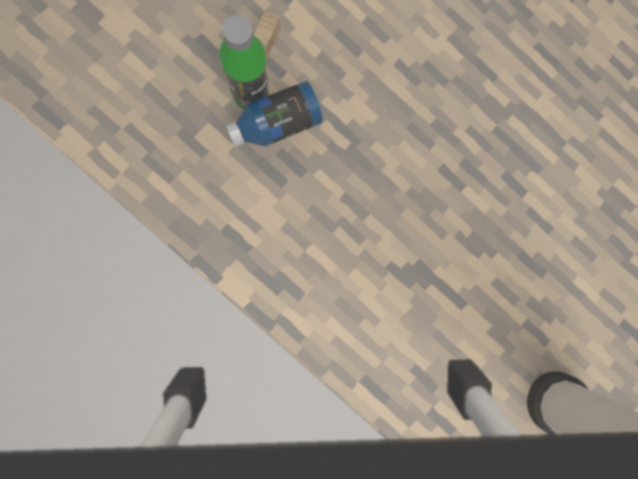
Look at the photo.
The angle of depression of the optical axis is 84 deg.
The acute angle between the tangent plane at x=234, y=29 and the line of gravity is 90 deg.
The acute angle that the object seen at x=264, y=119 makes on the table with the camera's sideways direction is 24 deg.
